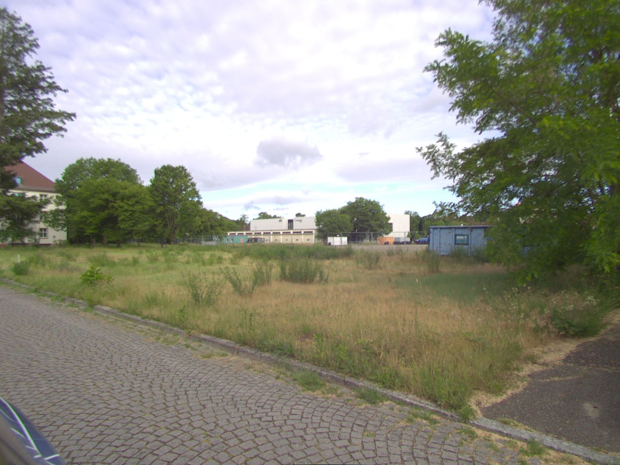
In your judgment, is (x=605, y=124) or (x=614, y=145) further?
(x=605, y=124)

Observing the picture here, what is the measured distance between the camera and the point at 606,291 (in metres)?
6.87

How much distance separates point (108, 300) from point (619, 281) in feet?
35.5

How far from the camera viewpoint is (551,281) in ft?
24.3

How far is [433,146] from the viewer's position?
9.75 meters

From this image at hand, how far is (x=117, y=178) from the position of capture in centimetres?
7715

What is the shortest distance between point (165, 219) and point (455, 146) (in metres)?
53.5

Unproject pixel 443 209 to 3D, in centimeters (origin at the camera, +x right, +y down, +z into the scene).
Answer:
(292, -50, 835)

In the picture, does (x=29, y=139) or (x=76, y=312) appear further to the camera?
(x=29, y=139)

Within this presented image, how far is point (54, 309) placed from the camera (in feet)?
30.8

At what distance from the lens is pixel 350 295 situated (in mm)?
9520

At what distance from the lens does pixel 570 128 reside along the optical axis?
5.04m

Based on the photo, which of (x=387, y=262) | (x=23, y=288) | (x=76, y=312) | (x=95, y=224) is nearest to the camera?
(x=76, y=312)

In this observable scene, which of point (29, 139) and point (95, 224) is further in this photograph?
point (95, 224)

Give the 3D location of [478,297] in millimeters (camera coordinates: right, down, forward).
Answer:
(3485, 1307, 7823)

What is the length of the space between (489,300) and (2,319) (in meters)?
9.68

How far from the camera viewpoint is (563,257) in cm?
755

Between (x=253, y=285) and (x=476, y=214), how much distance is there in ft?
23.1

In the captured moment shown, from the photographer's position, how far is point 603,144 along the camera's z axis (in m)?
5.31

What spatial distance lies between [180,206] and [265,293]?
43.9 m

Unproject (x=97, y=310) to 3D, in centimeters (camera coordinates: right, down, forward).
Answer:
(-467, 168, 876)

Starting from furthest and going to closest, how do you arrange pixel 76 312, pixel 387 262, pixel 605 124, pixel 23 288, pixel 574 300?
pixel 387 262 > pixel 23 288 > pixel 76 312 > pixel 574 300 > pixel 605 124

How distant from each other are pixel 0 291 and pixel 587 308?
1607 centimetres
